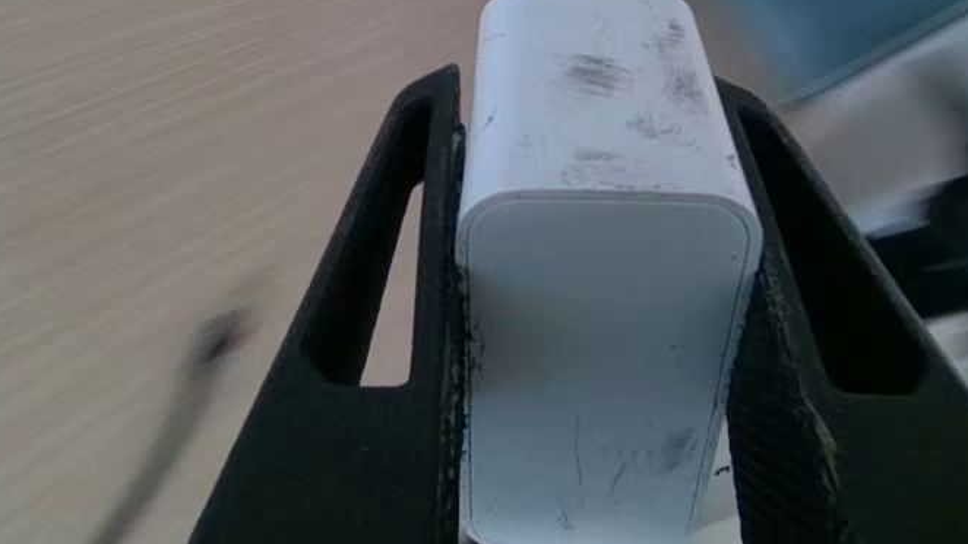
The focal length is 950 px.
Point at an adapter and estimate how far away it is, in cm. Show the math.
Pixel: (604, 253)
Opposite edges: (461, 266), (755, 275)
Span in pixels = sqrt((755 - 461)**2 + (275 - 266)**2) = 294 px
Actual span ~ 2.9 cm
Depth = focal length * actual span / span in pixels = 950 * 2.9 / 294 = 9.4 cm
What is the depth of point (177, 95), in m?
0.513
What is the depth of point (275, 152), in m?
0.540
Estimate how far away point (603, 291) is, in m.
0.095
